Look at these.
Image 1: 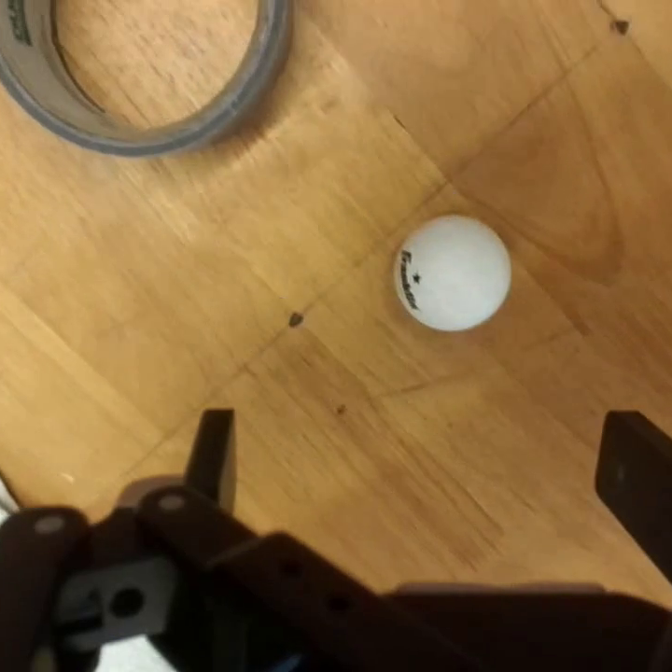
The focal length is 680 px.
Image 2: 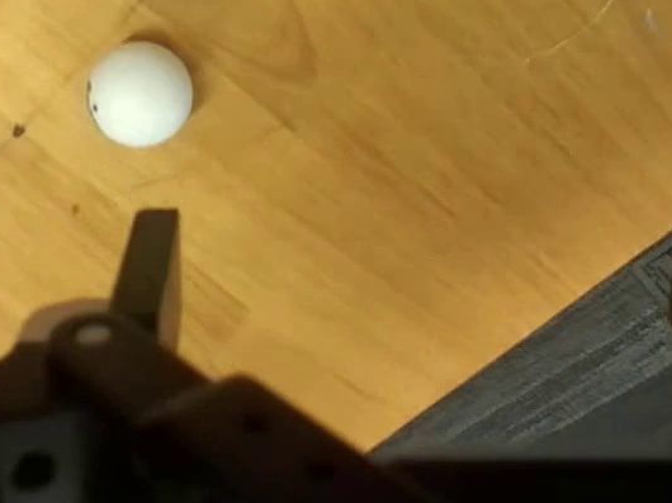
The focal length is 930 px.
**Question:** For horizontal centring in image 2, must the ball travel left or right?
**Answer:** right

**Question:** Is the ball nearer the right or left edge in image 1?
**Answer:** right

